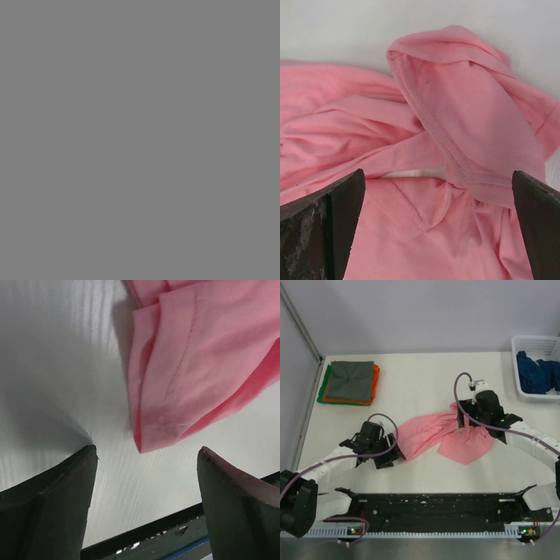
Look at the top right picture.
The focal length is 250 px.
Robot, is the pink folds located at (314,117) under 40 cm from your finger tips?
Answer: Yes
